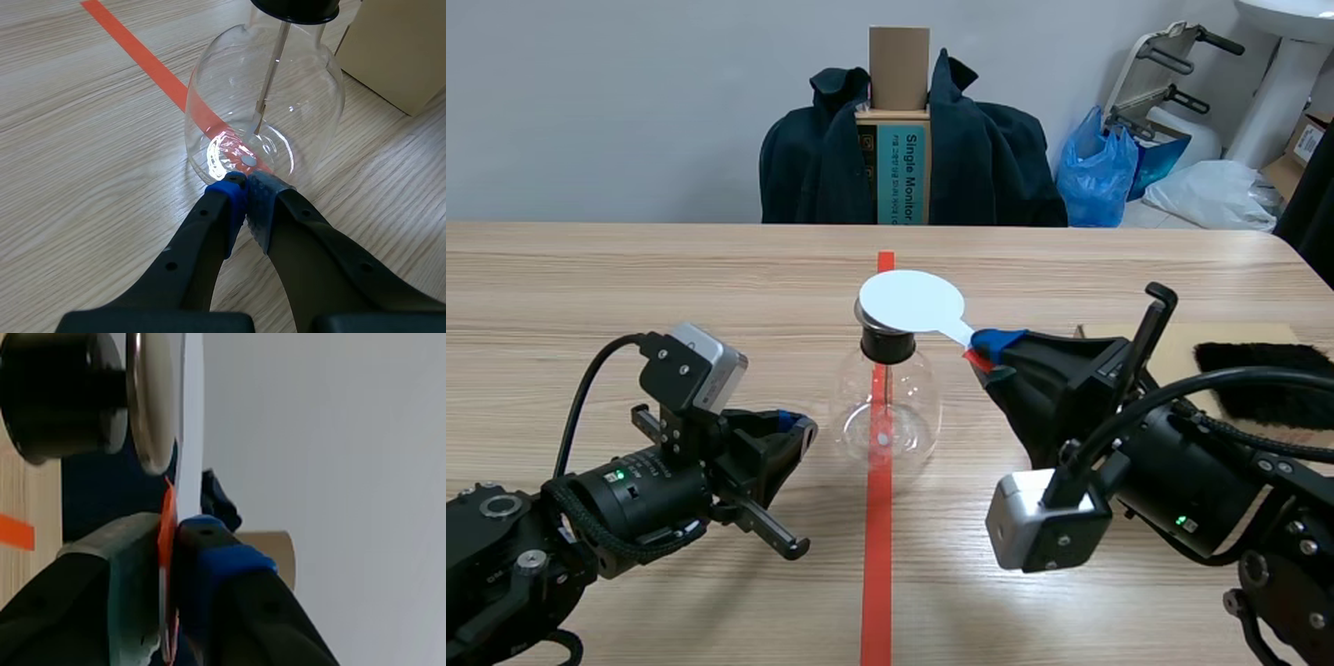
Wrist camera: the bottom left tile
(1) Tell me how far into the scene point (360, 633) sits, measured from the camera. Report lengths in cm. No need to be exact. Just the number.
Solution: 126
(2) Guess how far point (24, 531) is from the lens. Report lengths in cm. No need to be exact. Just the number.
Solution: 44
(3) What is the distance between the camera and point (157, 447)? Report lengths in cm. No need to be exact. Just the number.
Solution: 16
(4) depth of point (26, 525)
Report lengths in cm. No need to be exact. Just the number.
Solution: 44
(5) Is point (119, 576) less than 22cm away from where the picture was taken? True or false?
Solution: true
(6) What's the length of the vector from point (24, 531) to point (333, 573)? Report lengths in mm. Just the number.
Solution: 825
